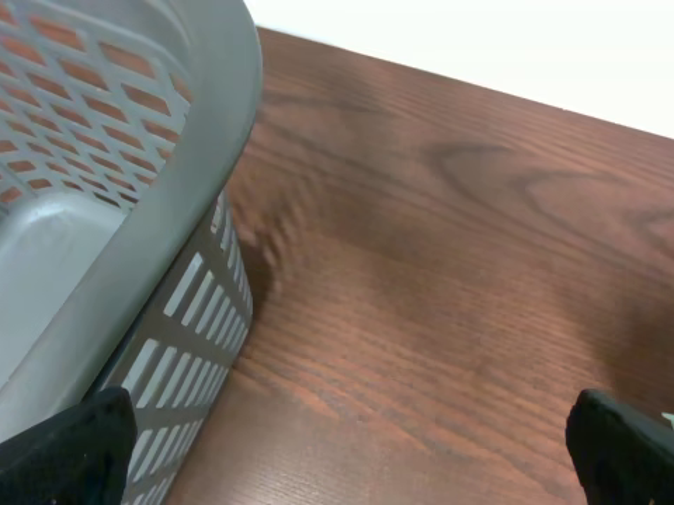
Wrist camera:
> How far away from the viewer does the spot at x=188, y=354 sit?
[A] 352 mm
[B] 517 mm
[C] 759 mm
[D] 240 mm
D
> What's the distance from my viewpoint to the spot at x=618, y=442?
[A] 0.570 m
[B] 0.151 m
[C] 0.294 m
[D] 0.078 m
D
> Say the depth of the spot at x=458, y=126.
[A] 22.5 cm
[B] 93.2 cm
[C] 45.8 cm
C
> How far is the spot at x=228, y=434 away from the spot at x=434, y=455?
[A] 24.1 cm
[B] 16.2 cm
B
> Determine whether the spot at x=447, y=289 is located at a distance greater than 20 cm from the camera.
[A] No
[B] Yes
B
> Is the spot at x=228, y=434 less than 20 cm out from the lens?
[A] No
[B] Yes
A
